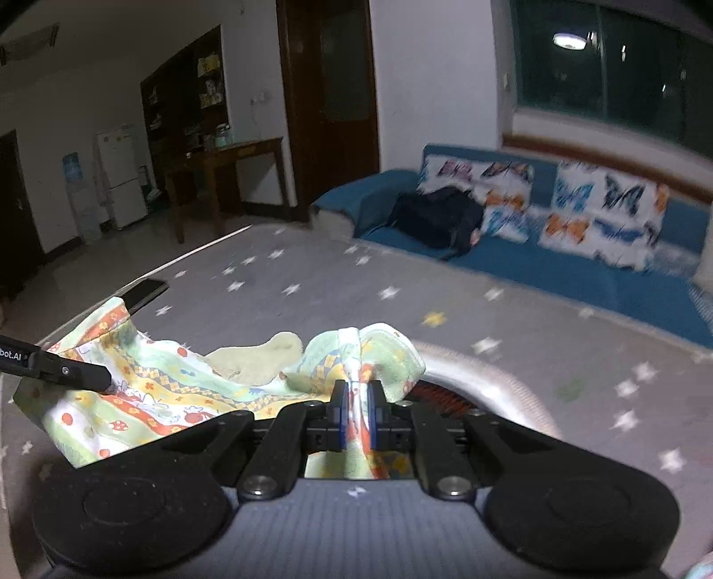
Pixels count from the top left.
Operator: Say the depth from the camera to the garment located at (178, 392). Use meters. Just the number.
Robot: 0.207
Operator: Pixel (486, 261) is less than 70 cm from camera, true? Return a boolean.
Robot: False
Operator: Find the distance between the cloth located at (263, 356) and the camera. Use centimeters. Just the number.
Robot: 32.1
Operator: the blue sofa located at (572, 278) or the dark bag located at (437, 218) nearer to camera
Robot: blue sofa
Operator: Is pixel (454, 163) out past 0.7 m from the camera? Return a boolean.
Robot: True
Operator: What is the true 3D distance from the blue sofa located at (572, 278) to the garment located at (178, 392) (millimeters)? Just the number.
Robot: 1312
